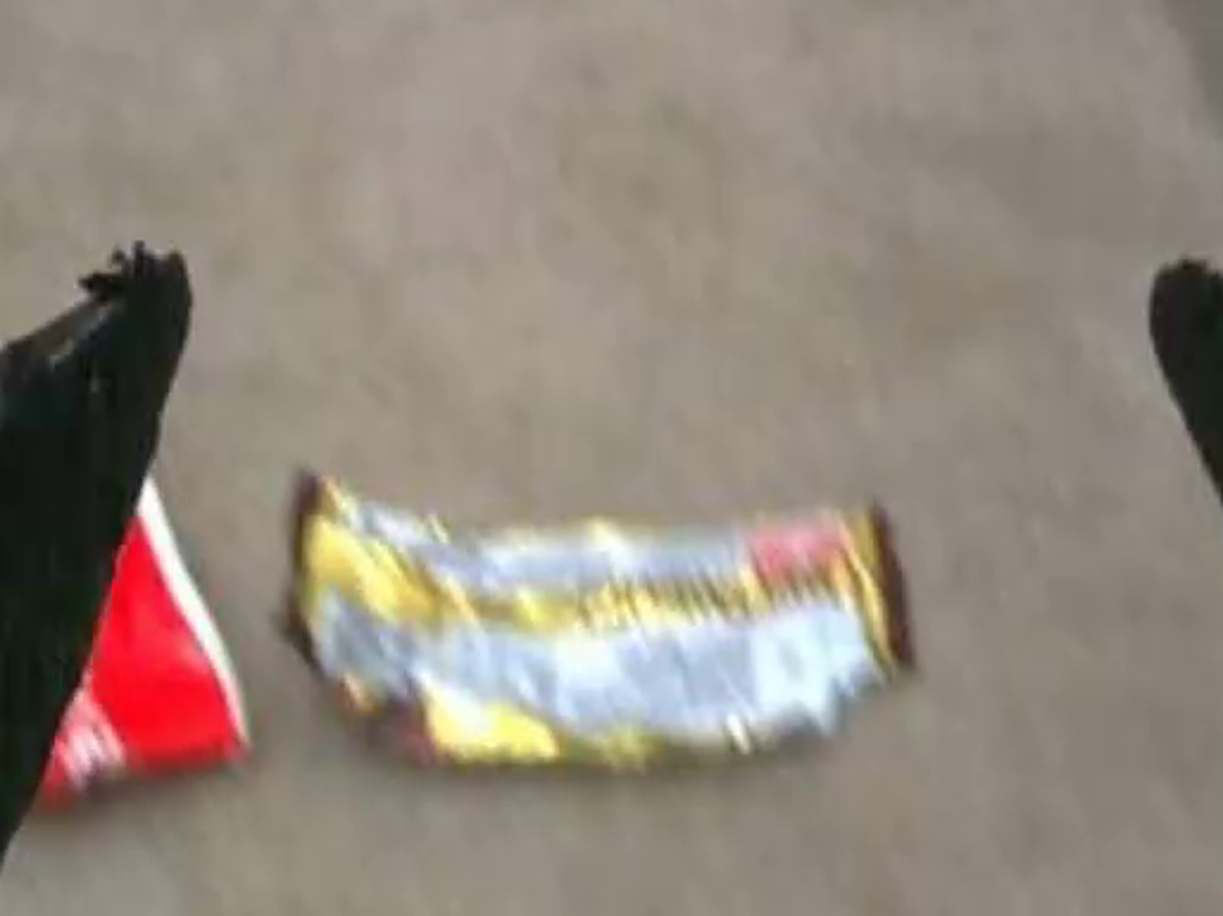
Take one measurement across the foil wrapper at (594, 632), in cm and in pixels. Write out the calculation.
Actual size ≈ 20.4 cm
Opposite edges: (286, 615), (913, 650)
Size in pixels = sqrt((913 - 286)^2 + (650 - 615)^2) = 628 px
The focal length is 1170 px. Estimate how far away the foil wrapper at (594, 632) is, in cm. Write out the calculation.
Distance = focal length * actual size / size in pixels = 1170 * 20.4 / 628 = 38.0 cm
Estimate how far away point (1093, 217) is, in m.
0.52
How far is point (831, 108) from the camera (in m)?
0.60
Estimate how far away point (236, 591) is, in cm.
42.3
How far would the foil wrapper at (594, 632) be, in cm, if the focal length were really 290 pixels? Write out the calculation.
Distance = focal length * actual size / size in pixels = 290 * 20.4 / 628 = 9.4 cm
